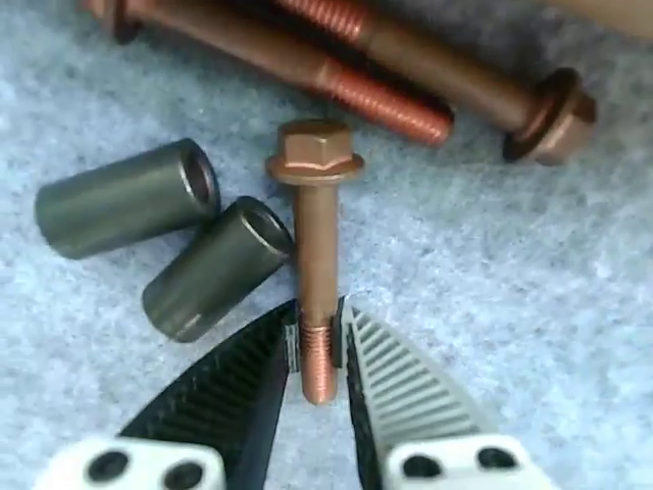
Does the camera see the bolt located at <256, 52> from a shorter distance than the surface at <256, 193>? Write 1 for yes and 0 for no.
1
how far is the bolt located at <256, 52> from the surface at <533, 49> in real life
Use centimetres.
5.5
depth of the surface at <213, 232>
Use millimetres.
97
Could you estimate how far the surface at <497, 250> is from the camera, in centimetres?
11.0
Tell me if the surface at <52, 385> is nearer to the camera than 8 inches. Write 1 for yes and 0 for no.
1
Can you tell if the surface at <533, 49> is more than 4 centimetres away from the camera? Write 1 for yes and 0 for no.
1
